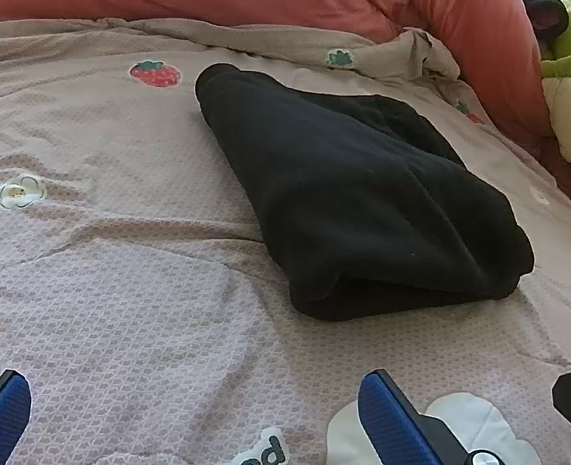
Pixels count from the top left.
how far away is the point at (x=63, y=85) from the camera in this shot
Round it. 13 in
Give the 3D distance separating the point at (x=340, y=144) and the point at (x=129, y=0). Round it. 16 in
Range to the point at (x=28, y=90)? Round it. 13 in
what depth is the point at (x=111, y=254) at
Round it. 8 in
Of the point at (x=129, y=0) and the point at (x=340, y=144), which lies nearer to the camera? the point at (x=340, y=144)
